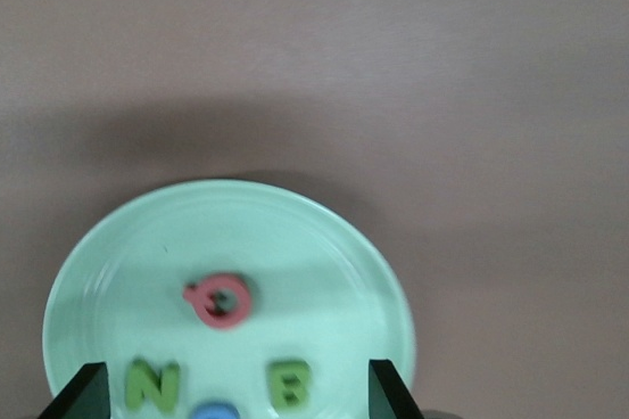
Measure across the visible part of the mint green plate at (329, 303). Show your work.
True size ≈ 19.2 cm
Edge pixels: (43, 329), (412, 329)
Size in pixels = 412 − 43 = 369 px
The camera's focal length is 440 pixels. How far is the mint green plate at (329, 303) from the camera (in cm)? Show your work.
Depth = focal length × true size / size in pixels = 440 × 19.2 / 369 = 22.9 cm
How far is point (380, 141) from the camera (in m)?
0.229
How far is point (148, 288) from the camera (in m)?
0.246
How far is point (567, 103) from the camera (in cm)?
22.4
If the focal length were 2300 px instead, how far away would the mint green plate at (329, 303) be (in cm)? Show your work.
Depth = focal length × true size / size in pixels = 2300 × 19.2 / 369 = 119.7 cm
